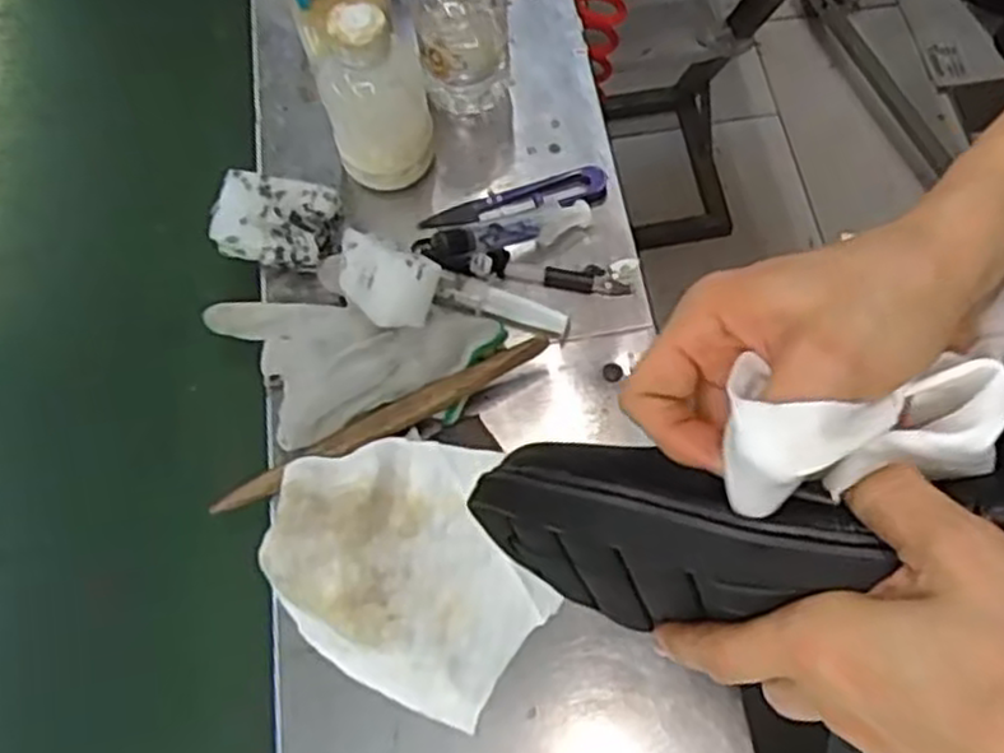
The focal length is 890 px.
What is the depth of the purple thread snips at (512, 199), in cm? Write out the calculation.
Edges: (418, 228), (607, 182)
True size ~ 12.4 cm
Size in pixels = sqrt((607 - 418)**2 + (228 - 182)**2) = 195 px
Depth = focal length * true size / size in pixels = 890 * 12.4 / 195 = 56.6 cm
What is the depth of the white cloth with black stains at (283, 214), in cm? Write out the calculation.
Edges: (211, 211), (340, 234)
True size ~ 7.8 cm
Size in pixels = sqrt((340 - 211)**2 + (234 - 211)**2) = 131 px
Depth = focal length * true size / size in pixels = 890 * 7.8 / 131 = 53.0 cm
